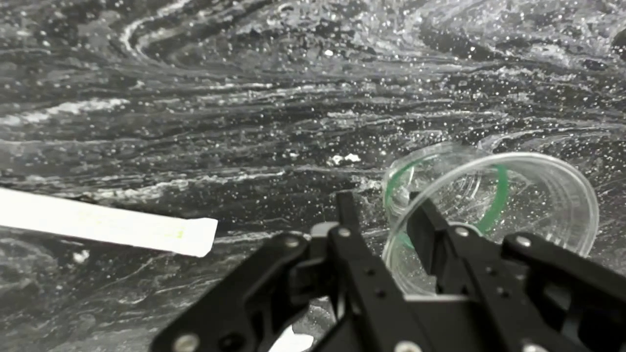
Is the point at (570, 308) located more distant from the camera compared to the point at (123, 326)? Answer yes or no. No
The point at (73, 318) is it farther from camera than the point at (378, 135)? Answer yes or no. Yes
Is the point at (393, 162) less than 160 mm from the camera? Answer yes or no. No
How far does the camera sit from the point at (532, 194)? 244 mm
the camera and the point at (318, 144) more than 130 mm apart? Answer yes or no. Yes
